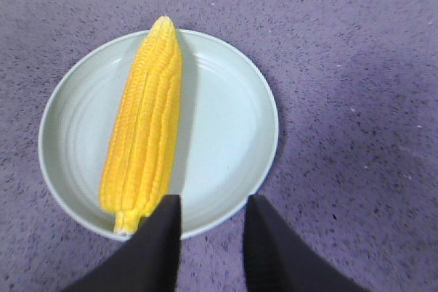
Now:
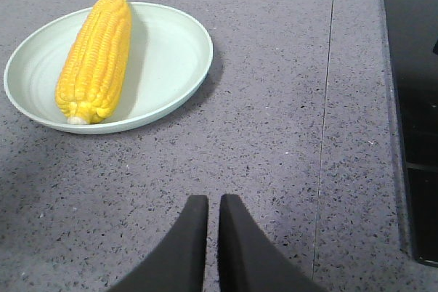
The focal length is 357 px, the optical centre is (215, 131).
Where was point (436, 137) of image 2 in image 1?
out of view
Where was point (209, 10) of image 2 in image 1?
[271, 31]
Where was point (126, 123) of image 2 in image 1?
hidden
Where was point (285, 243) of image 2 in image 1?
out of view
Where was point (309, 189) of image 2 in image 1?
out of view
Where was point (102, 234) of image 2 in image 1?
out of view
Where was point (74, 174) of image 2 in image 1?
hidden
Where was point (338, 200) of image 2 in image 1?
out of view
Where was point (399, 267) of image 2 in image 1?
out of view
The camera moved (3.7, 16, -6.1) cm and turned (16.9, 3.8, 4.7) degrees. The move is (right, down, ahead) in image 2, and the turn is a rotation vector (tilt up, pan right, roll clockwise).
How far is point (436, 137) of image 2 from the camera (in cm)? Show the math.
Same point in image 1: out of view, so can't triangulate
Depth by eye: about 28.9 cm
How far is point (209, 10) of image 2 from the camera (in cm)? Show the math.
Same point in image 1: (271, 31)
Lens distortion: small
Without the rotation = (271, 31) rotated by (-16.9, -3.8, -4.7) degrees = (241, 136)
Shift in y = 136 - 10 = 126 px
Pixels from centre = 136 - 131 = 5 px
Depth = (focal length * move down - pixels from centre * move ahead) / shift = (357 * 16 - 5 * (-6.1)) / 126 = (5712 - (-30.5)) / 126 = 5742.5 / 126 = 45.6 cm
